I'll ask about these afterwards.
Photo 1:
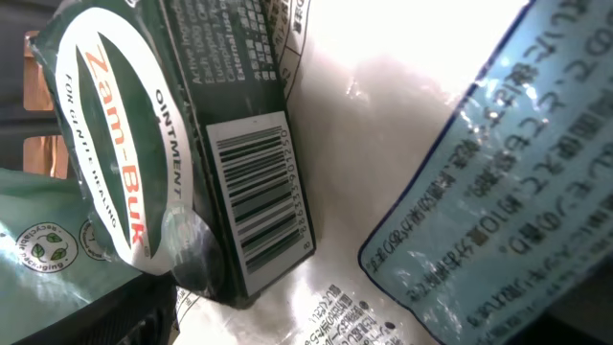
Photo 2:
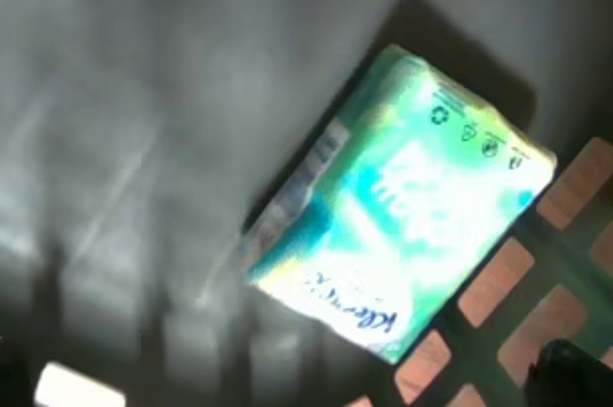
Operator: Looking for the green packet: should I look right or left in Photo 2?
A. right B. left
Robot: A
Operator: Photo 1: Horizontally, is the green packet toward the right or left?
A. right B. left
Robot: B
